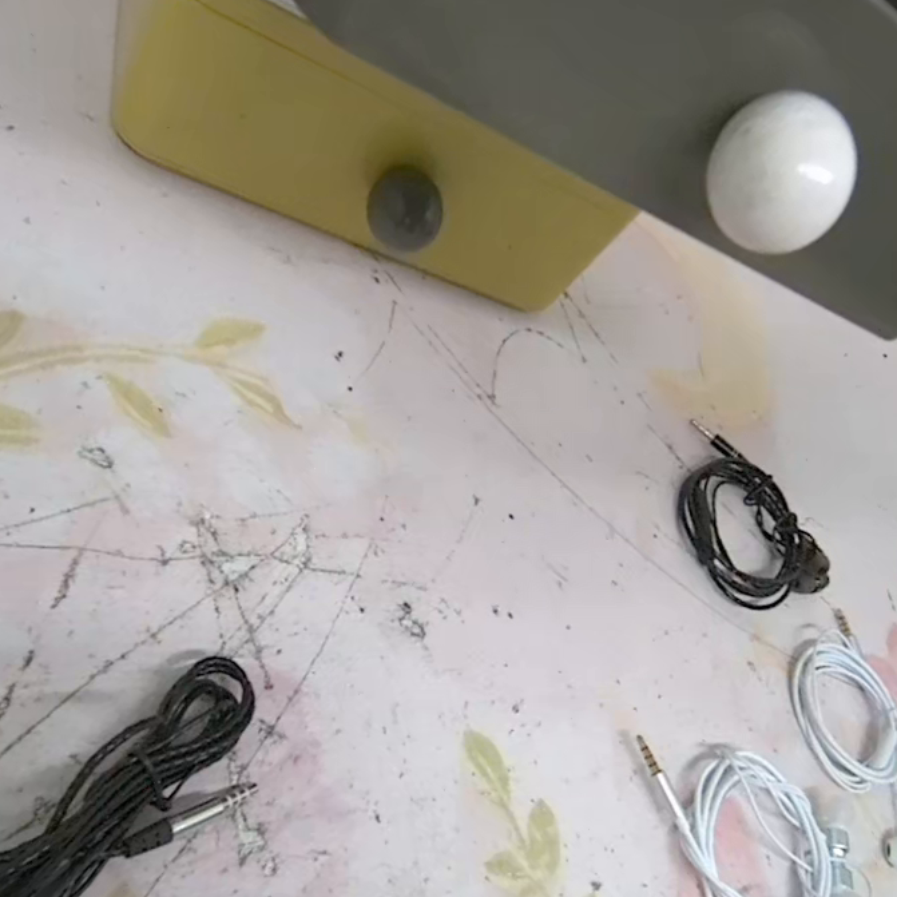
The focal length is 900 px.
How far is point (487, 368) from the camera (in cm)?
38.6
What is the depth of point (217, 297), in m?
0.317
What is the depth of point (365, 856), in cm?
26.5
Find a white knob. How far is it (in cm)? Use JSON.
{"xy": [781, 166], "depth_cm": 17.6}
